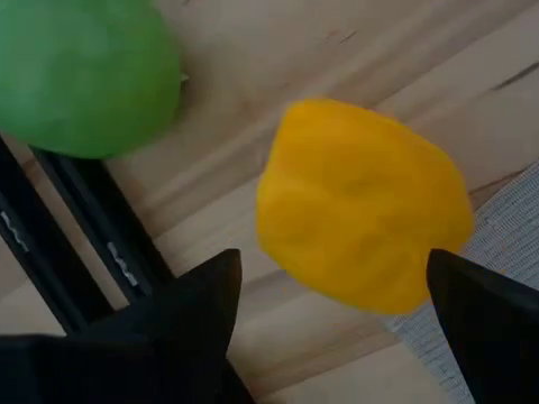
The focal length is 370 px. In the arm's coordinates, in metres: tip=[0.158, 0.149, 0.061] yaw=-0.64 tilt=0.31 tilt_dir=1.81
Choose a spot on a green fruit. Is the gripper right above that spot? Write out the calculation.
Green fruit: at (69, 62)
Spot straight below the gripper: (365, 217)
Gap right in the picture ~ -0.111 m
Gap up in the picture ~ 0.070 m
Picture right, in the arm's axes = (cos(yaw), sin(yaw)) = (cos(-0.64), sin(-0.64)) = (0.802, -0.597)
Picture up, in the arm's axes = (-sin(yaw), cos(yaw)) = (0.597, 0.802)
Move = gap right * picture right + gap up * picture up = -0.111 * (0.802, -0.597) + 0.070 * (0.597, 0.802) = (-0.047, 0.122) m
Target = tip + move = (0.158, 0.149) + (-0.047, 0.122) = (0.111, 0.271) m
Distance to move = sqrt((-0.047)**2 + 0.122**2) = 0.131 m
Lined up (within 0.02 m)? 0.131 >= 0.02, so no
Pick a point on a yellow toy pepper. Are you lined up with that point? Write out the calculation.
Yellow toy pepper: at (363, 201)
Spot straight below the gripper: (365, 217)
Gap right in the picture ~ 0.004 m
Gap up in the picture ~ 0.017 m
Picture right, in the arm's axes = (cos(yaw), sin(yaw)) = (cos(-0.64), sin(-0.64)) = (0.802, -0.597)
Picture up, in the arm's axes = (-sin(yaw), cos(yaw)) = (0.597, 0.802)
Move = gap right * picture right + gap up * picture up = 0.004 * (0.802, -0.597) + 0.017 * (0.597, 0.802) = (0.013, 0.011) m
Target = tip + move = (0.158, 0.149) + (0.013, 0.011) = (0.171, 0.160) m
Distance to move = sqrt(0.013**2 + 0.011**2) = 0.017 m
Lined up (within 0.02 m)? 0.017 < 0.02, so yes
